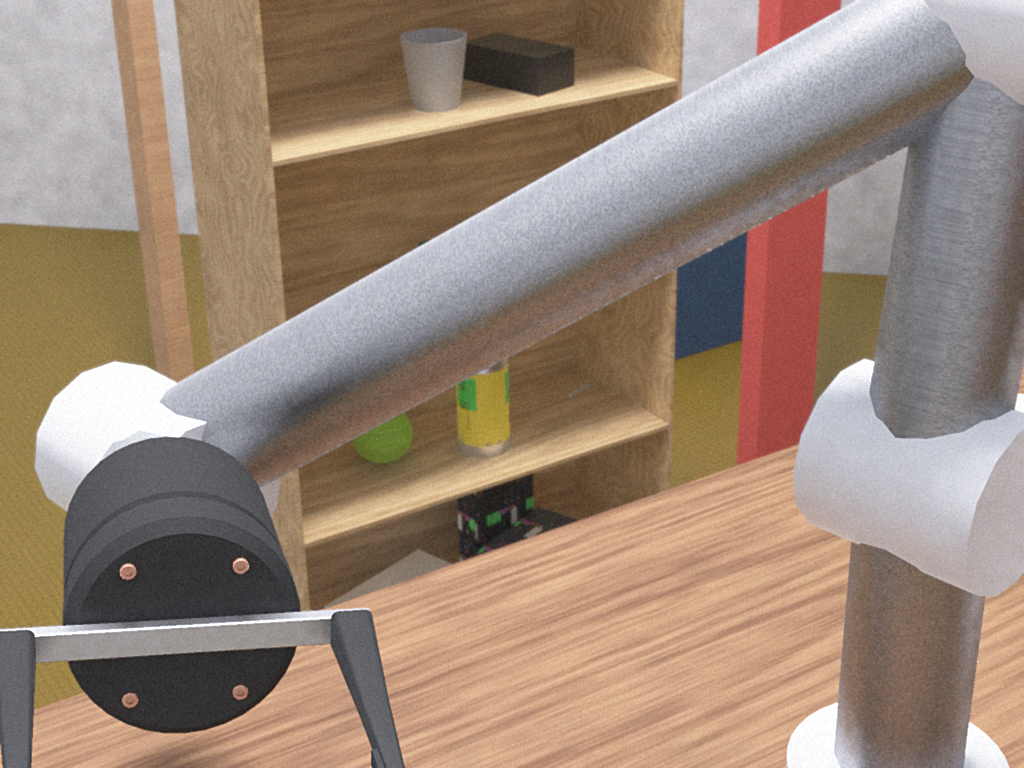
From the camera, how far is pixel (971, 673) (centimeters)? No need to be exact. Estimated at 63 cm.
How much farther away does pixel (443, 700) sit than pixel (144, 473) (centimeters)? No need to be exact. Estimated 22 cm.
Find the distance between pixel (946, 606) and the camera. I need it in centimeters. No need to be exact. The camera is 60 cm from pixel (946, 606).
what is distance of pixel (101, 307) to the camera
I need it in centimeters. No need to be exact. Approximately 348 cm.
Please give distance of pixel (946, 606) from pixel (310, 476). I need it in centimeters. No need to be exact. Just about 134 cm.
